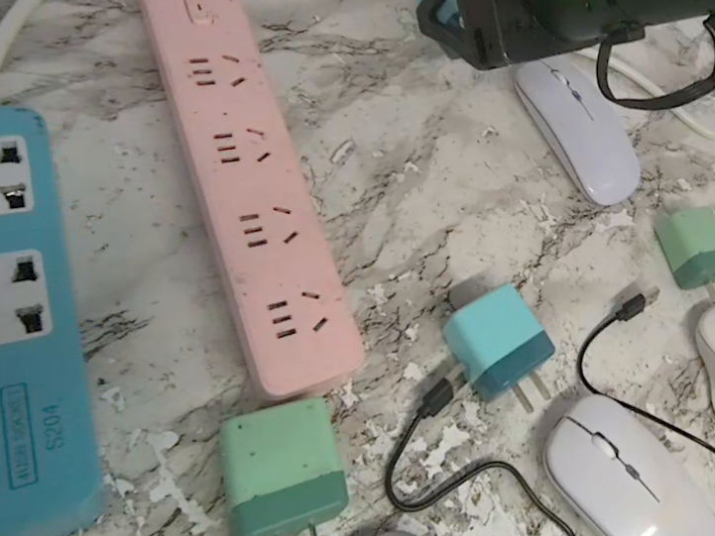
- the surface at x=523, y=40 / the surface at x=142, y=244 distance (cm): 19.5
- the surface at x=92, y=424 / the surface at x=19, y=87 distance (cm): 16.7
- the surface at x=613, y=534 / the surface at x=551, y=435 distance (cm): 5.4
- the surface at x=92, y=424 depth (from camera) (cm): 29.2
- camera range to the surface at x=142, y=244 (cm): 35.7
